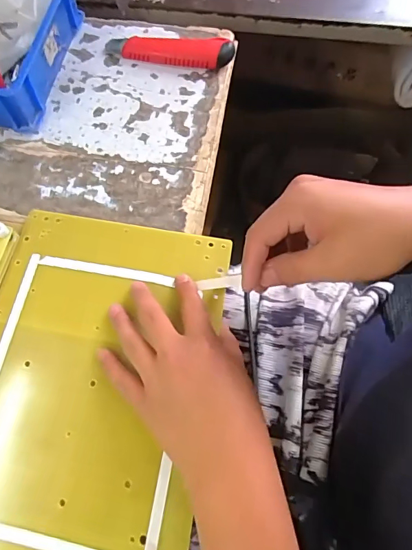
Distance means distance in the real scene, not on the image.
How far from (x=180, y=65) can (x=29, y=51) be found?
163mm

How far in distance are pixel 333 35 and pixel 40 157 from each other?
38.7cm

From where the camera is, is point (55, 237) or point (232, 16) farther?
point (232, 16)

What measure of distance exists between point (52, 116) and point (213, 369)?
1.045 feet

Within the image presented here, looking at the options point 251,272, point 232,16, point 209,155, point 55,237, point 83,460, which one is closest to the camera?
point 251,272

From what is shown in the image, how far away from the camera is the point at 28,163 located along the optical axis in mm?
402

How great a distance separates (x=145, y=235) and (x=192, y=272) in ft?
0.187

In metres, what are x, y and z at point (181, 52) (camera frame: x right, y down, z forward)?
(-0.028, -0.250, 0.436)

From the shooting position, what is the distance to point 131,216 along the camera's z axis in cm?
38.6

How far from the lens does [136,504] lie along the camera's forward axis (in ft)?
1.025

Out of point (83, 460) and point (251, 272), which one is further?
point (83, 460)

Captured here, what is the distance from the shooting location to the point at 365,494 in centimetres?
35.3

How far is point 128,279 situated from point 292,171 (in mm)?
786

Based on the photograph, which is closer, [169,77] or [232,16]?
[169,77]

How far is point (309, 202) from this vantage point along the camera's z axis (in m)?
0.261

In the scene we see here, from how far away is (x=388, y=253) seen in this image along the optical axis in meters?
0.264

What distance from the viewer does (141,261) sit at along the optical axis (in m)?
0.369

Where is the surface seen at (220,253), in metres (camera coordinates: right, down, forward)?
(0.012, -0.022, 0.375)

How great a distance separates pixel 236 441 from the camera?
0.283 m

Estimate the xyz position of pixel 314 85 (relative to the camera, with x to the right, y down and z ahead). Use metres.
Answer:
(0.217, -0.387, 0.818)

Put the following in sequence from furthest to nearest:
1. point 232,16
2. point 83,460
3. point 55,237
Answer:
point 232,16
point 55,237
point 83,460

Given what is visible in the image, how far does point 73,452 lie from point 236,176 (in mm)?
857

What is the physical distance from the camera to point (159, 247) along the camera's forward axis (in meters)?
0.374
